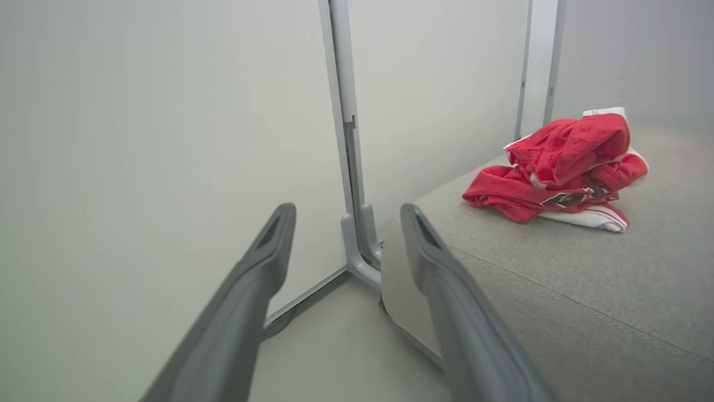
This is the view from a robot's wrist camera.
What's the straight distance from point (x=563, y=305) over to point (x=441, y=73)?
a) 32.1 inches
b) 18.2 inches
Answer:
a
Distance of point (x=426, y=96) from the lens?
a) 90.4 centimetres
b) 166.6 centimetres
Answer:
a
